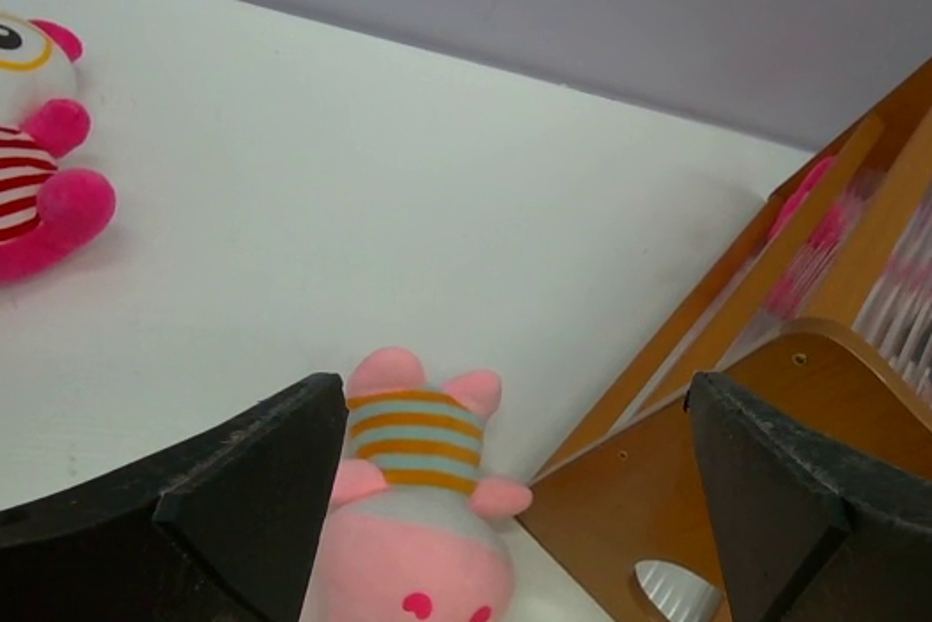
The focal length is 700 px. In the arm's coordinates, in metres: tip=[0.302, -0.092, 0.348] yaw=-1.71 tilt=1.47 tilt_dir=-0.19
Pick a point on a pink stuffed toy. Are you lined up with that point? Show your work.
Pink stuffed toy: pixel (415, 564)
Where the gripper would land if it went straight down: (298, 613)
Error right in the image ≈ 0.045 m
Error up in the image ≈ 0.015 m
Image right, in the arm's axes = (cos(yaw), sin(yaw)) = (cos(-1.71), sin(-1.71)) = (-0.139, -0.990)
Image up, in the arm's axes = (-sin(yaw), cos(yaw)) = (0.990, -0.139)
Move = error right · image right + error up · image up = 0.045 · (-0.139, -0.990) + 0.015 · (0.990, -0.139) = (0.009, -0.047) m
Target = tip + move = (0.302, -0.092) + (0.009, -0.047) = (0.311, -0.139) m
Distance to move = √(0.009² + (-0.047)²) = 0.048 m
Lined up (within 0.02 m)? 0.048 ≥ 0.02, so no
